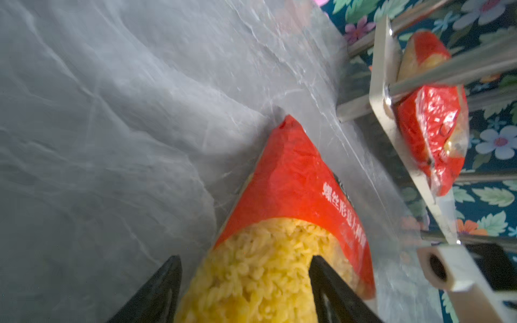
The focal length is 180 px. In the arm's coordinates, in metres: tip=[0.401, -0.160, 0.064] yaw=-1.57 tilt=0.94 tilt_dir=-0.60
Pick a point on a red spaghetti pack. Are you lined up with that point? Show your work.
Red spaghetti pack: at (433, 110)
Spot straight below the gripper: (207, 254)
Offset right in the picture ≈ 0.210 m
Offset up in the picture ≈ 0.130 m
Picture right, in the arm's axes = (cos(yaw), sin(yaw)) = (cos(-1.57), sin(-1.57)) = (0.001, -1.000)
Picture up, in the arm's axes = (-sin(yaw), cos(yaw)) = (1.000, 0.001)
Move = offset right × picture right + offset up × picture up = 0.210 × (0.001, -1.000) + 0.130 × (1.000, 0.001) = (0.130, -0.210) m
Target = tip + move = (0.401, -0.160) + (0.130, -0.210) = (0.531, -0.370) m
Distance to move = √(0.130² + (-0.210)²) = 0.247 m
Lined up (within 0.02 m)? 0.247 ≥ 0.02, so no
